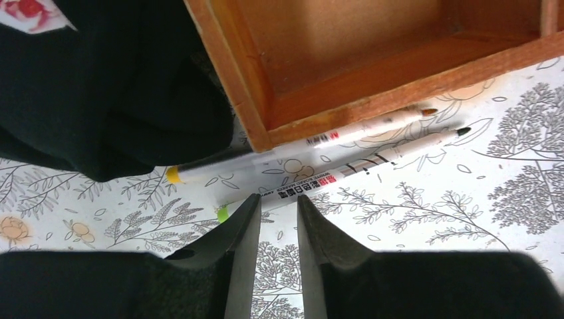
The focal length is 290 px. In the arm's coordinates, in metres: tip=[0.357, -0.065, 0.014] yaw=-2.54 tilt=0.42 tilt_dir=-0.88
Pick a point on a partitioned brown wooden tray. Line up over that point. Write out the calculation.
Partitioned brown wooden tray: pixel (412, 80)
Where the gripper would land: (279, 191)
Gap right in the picture ≈ 0.043 m
Gap up in the picture ≈ 0.068 m
Picture right, in the arm's axes = (cos(yaw), sin(yaw)) = (cos(-2.54), sin(-2.54)) = (-0.824, -0.566)
Picture up, in the arm's axes = (-sin(yaw), cos(yaw)) = (0.566, -0.824)
Move = gap right × picture right + gap up × picture up = 0.043 × (-0.824, -0.566) + 0.068 × (0.566, -0.824) = (0.003, -0.080) m
Goal = tip + move = (0.357, -0.065) + (0.003, -0.080) = (0.360, -0.145) m
Length of the move = √(0.003² + (-0.080)²) = 0.080 m
Lined up before the move (within 0.02 m)? 0.080 ≥ 0.02, so no
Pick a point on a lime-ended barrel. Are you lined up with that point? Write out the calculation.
Lime-ended barrel: pixel (346, 174)
Where the gripper would land: (279, 191)
Gap right in the picture ≈ 0.035 m
Gap up in the picture ≈ 0.011 m
Picture right, in the arm's axes = (cos(yaw), sin(yaw)) = (cos(-2.54), sin(-2.54)) = (-0.824, -0.566)
Picture up, in the arm's axes = (-sin(yaw), cos(yaw)) = (0.566, -0.824)
Move = gap right × picture right + gap up × picture up = 0.035 × (-0.824, -0.566) + 0.011 × (0.566, -0.824) = (-0.023, -0.029) m
Goal = tip + move = (0.357, -0.065) + (-0.023, -0.029) = (0.334, -0.094) m
Length of the move = √((-0.023)² + (-0.029)²) = 0.037 m
Lined up (within 0.02 m)? 0.037 ≥ 0.02, so no
